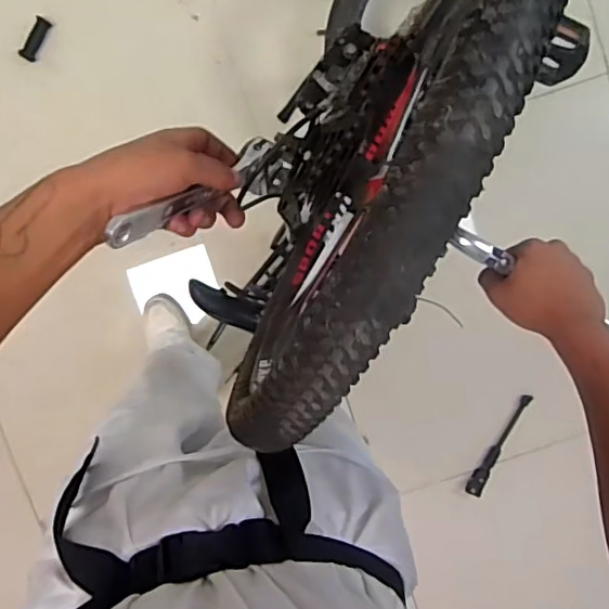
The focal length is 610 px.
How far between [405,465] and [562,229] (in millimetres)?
707

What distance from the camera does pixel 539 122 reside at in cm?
144.4

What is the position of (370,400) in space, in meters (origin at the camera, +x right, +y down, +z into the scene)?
(0.174, 0.254, 1.631)

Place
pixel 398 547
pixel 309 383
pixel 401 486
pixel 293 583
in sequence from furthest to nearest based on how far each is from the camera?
1. pixel 401 486
2. pixel 398 547
3. pixel 293 583
4. pixel 309 383

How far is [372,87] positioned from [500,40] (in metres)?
0.175

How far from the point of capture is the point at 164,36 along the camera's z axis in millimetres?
1381

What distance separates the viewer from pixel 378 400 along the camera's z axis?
5.350 ft

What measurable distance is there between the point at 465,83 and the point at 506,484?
52.23 inches

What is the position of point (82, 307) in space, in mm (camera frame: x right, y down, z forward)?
(-545, 7, 1511)

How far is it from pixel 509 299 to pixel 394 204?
0.282m

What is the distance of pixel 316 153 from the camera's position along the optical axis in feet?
1.707

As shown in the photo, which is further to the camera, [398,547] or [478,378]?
[478,378]

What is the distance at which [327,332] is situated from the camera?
0.335 metres

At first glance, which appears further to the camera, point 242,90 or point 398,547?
point 242,90

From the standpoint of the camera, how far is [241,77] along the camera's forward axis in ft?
4.624

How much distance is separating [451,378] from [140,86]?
1033mm

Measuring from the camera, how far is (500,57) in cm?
30.0

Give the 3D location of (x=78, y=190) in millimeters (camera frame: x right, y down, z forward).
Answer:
(-140, -71, 381)

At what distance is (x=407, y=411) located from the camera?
1.605 metres

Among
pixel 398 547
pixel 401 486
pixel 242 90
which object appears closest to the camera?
pixel 398 547

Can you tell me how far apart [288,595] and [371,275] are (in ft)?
0.710

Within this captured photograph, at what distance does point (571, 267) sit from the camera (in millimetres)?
538

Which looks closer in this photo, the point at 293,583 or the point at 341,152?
the point at 293,583
